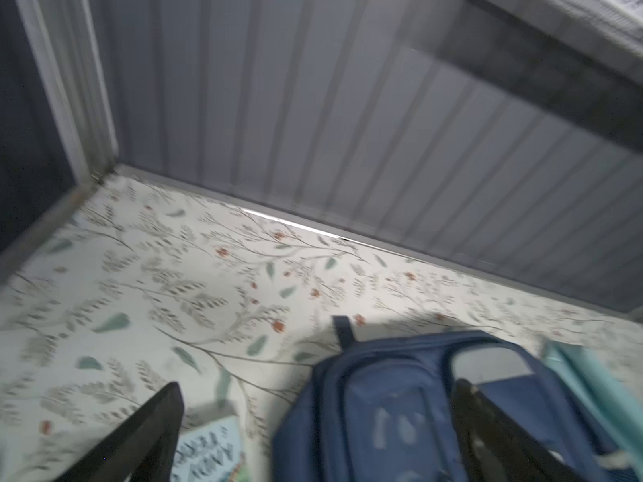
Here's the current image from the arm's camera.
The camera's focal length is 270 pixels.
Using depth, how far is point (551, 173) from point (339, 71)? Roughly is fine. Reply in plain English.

Point (551, 173) and point (339, 71) sit about 37 cm from each other.

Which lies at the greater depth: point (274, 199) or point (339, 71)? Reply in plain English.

Out of point (274, 199) and point (339, 71), the one further from the camera is point (274, 199).

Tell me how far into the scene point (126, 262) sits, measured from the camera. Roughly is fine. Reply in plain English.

From the viewpoint of this photo, point (126, 262) is 32 cm away.

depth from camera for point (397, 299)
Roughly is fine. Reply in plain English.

From where the picture was taken, point (397, 299) is about 43 cm away.

